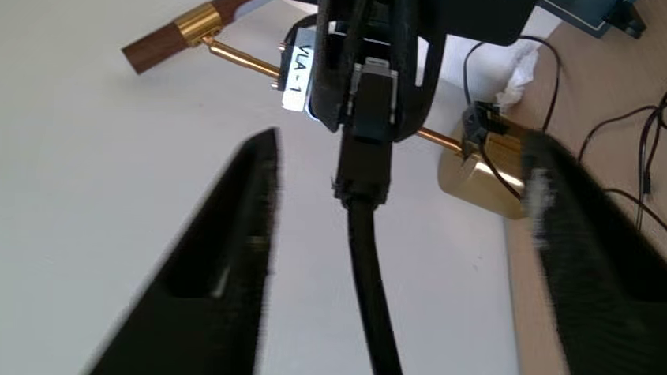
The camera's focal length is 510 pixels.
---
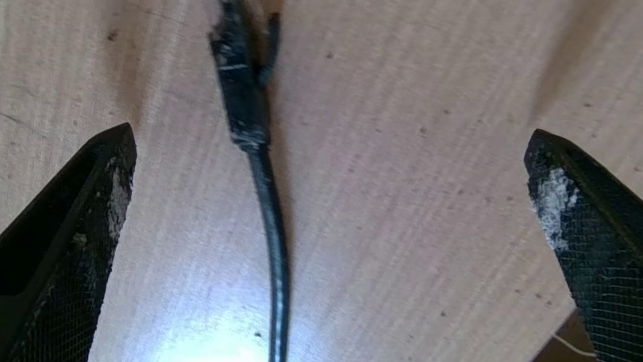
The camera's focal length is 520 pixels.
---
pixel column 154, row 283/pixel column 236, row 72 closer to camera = pixel column 236, row 72
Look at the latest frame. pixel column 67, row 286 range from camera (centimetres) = 7.9
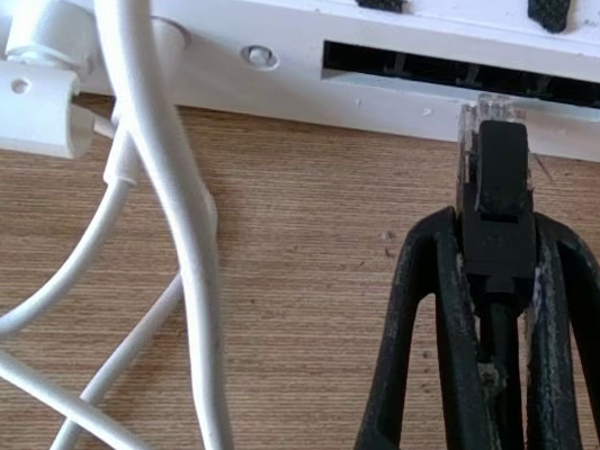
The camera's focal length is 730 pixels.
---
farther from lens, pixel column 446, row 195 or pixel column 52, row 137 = pixel column 446, row 195
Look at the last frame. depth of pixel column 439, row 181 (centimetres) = 14.3
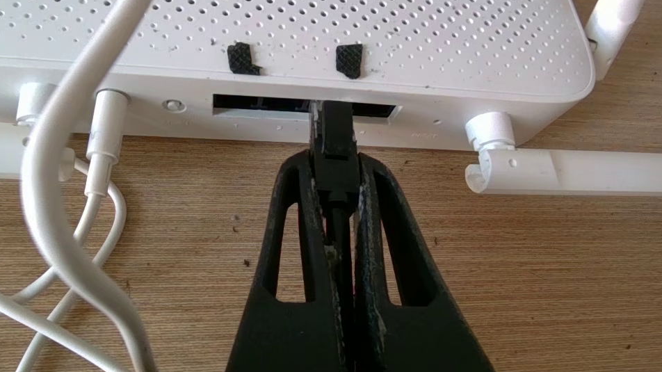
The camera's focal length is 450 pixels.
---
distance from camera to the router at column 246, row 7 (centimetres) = 12.4
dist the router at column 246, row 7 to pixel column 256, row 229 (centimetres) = 6.3
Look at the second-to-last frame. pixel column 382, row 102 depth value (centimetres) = 13.7
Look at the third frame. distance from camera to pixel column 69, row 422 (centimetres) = 12.3
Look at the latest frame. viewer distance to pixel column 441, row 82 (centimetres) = 12.6
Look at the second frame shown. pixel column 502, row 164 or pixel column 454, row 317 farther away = pixel column 454, row 317
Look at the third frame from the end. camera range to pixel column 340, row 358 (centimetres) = 17.6
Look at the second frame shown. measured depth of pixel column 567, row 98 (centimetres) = 12.8
